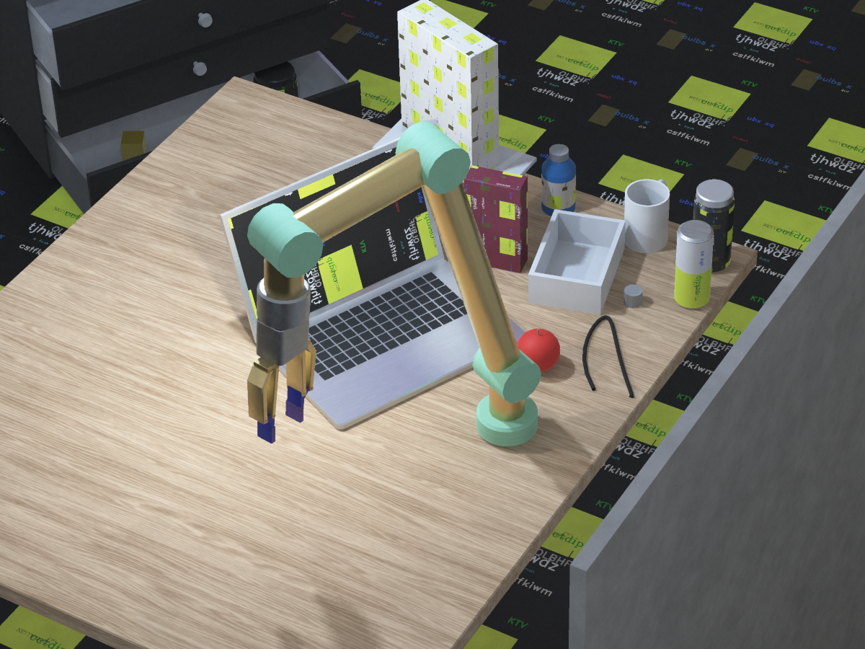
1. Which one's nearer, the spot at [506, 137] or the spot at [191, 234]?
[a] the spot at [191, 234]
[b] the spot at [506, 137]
a
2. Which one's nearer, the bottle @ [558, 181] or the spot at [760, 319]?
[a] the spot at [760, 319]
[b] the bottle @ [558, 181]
a
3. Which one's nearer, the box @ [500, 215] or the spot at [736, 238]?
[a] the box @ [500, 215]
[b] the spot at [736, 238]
a
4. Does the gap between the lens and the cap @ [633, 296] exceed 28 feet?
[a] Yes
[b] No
b
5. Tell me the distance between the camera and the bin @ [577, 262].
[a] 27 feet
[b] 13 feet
b
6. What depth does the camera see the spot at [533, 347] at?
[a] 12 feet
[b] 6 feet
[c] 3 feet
a
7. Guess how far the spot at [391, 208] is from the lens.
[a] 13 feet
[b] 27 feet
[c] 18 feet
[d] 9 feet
a
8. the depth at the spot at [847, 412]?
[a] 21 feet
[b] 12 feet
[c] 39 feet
b
